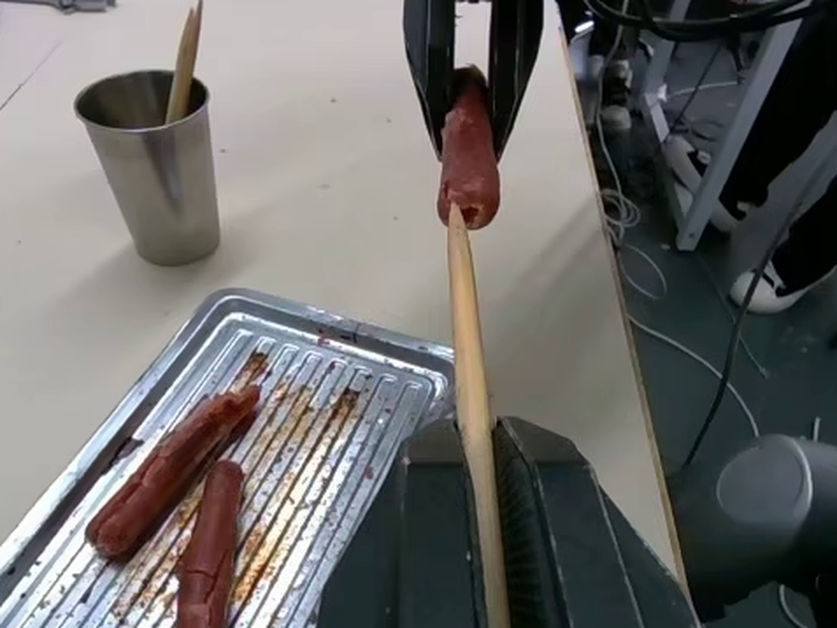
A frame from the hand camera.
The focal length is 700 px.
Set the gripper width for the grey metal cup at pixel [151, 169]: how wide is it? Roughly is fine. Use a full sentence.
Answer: Width-wise, the grey metal cup at pixel [151, 169] comes in at 5 centimetres.
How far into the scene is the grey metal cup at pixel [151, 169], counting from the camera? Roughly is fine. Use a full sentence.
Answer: The camera sees the grey metal cup at pixel [151, 169] at a depth of 34 centimetres.
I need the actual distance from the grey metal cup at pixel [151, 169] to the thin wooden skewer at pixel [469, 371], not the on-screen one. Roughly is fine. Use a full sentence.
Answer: The Euclidean distance from the grey metal cup at pixel [151, 169] to the thin wooden skewer at pixel [469, 371] measures 29 centimetres.
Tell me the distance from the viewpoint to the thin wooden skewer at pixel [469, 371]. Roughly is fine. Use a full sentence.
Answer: Relative to the camera, the thin wooden skewer at pixel [469, 371] sits at a depth of 11 centimetres.
